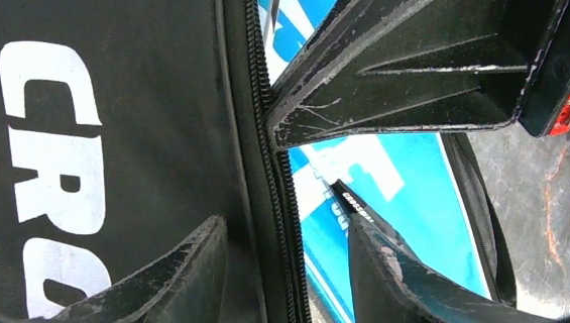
Can you tell how much farther the camera is from the spot at pixel <443, 149> than from the spot at pixel <131, 260> in cm? Answer in a sentence.
=> The front-to-back separation from the spot at pixel <131, 260> back to the spot at pixel <443, 149> is 16.7 cm.
Can you tell how much farther the camera is from the spot at pixel <338, 202> than from the spot at pixel <484, 321> in cm? Answer in a sentence.
=> The front-to-back separation from the spot at pixel <484, 321> back to the spot at pixel <338, 202> is 22.8 cm.
Can you tell how much farther the camera is from the spot at pixel <310, 19> than from the spot at pixel <439, 48> in cm? Answer in a sentence.
=> The front-to-back separation from the spot at pixel <439, 48> back to the spot at pixel <310, 19> is 18.5 cm.
What depth does the camera see the spot at pixel <390, 44> at in cm? Answer in a sentence.
=> Seen from the camera, the spot at pixel <390, 44> lies at a depth of 12.3 cm.
Please estimate how far the spot at pixel <310, 19> lies from the spot at pixel <484, 321>. Measure in cm. Answer in a sentence.
=> The direct distance between the spot at pixel <310, 19> and the spot at pixel <484, 321> works out to 28.0 cm.
Say how far the spot at pixel <439, 48> is from the spot at pixel <338, 202>. Measure in cm. Answer in a sentence.
=> The distance separating the spot at pixel <439, 48> and the spot at pixel <338, 202> is roughly 17.4 cm.
